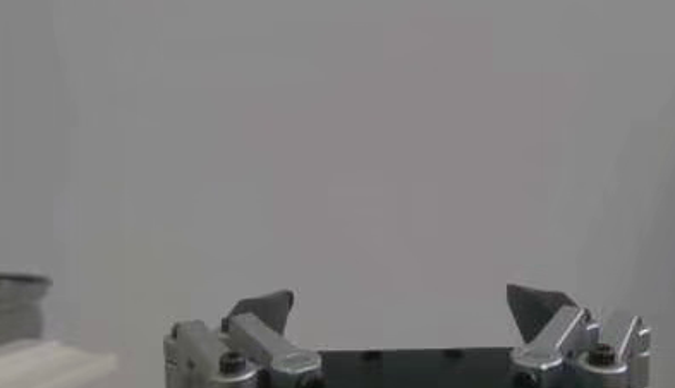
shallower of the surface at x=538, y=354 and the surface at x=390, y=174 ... the surface at x=538, y=354
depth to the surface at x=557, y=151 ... 56.4cm
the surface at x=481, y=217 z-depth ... 56.0cm
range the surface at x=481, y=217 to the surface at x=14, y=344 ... 41.8cm
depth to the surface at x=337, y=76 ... 57.4cm
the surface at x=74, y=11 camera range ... 58.2cm
